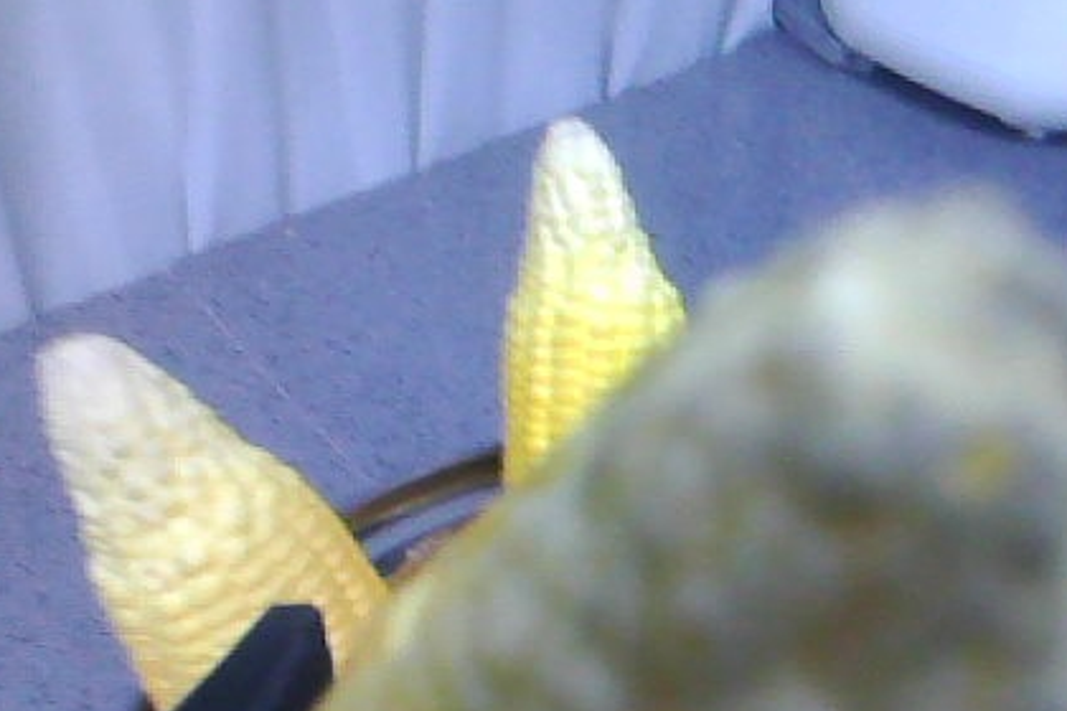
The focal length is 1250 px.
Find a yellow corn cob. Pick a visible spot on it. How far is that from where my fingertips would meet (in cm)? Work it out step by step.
Where the fingertips would meet: pixel (547, 675), depth: about 12.0 cm
Yellow corn cob: pixel (204, 531), depth: about 19.3 cm
Forward = object depth - fingertip depth = 19.3 - 12.0 = 7.3 cm
Right of the fingertips: about -5.3 cm
Down from the fingertips: about -0.4 cm
Distance = sqrt(forward^2 + right^2 + down^2) = sqrt(7.3^2 + (-5.3)^2 + (-0.4)^2) = 9.0 cm
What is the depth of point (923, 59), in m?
0.688
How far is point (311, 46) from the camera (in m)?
0.538
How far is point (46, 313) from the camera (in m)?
0.509
